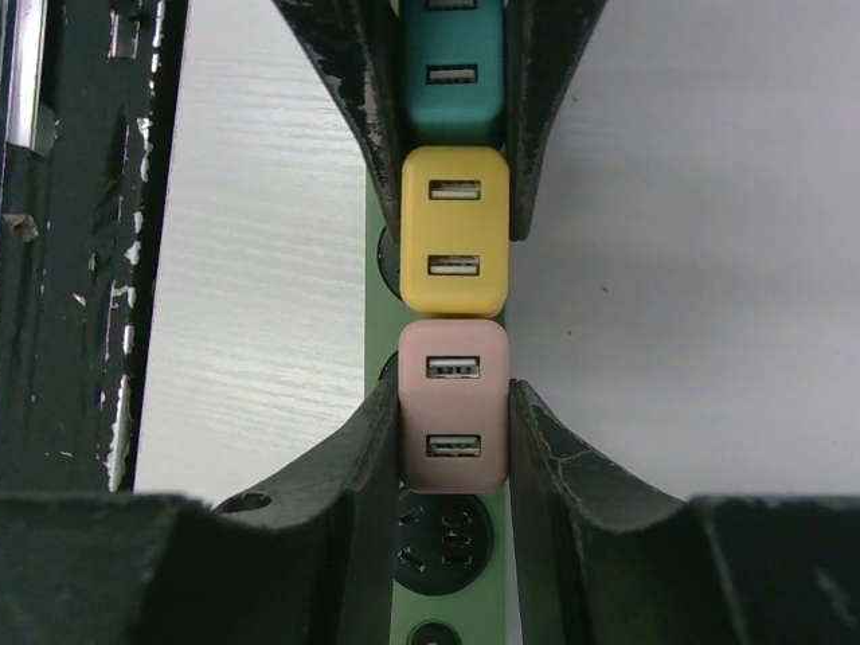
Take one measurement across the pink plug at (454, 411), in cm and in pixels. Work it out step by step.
Real size: about 4.0 cm
Edges: (454, 319), (454, 493)
Size in pixels = 493 - 319 = 174 px
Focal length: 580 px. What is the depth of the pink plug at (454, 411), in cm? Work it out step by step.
Distance = focal length * real size / size in pixels = 580 * 4.0 / 174 = 13.3 cm
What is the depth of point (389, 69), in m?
0.13
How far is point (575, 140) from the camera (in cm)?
21.3
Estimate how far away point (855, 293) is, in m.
0.21
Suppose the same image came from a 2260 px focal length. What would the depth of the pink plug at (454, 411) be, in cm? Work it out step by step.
Distance = focal length * real size / size in pixels = 2260 * 4.0 / 174 = 52.0 cm
